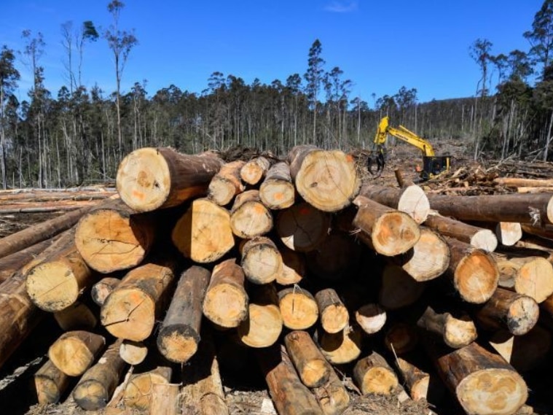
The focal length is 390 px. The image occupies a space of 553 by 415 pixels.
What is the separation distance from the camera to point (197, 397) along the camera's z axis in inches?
124

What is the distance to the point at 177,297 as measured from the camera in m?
3.20

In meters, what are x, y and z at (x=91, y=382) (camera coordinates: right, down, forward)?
(-1.53, 1.44, 3.23)

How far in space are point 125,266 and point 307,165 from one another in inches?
68.9

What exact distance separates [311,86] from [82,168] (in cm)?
3501

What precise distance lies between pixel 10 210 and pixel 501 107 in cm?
5259

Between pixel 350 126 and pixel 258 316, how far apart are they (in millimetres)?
73106

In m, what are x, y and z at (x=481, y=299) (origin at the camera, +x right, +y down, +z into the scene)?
(1.61, 0.72, 3.08)

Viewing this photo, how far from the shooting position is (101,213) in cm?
316

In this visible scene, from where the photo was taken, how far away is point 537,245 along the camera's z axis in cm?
441

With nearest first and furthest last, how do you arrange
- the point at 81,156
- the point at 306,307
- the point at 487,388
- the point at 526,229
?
the point at 487,388 → the point at 306,307 → the point at 526,229 → the point at 81,156

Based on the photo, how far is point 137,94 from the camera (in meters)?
51.3

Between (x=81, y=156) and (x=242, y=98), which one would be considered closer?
(x=81, y=156)

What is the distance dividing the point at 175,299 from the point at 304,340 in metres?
1.32

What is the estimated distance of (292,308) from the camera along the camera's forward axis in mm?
3610

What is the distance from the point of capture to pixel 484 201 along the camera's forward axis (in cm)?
412

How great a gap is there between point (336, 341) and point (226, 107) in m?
59.9

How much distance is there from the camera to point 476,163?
16679mm

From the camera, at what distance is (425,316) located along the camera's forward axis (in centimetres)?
356

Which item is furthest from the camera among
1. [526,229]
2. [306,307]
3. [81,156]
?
[81,156]

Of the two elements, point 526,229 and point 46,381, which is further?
point 526,229

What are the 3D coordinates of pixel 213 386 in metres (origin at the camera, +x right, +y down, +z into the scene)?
(-0.53, 1.50, 3.28)

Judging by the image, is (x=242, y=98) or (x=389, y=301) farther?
(x=242, y=98)
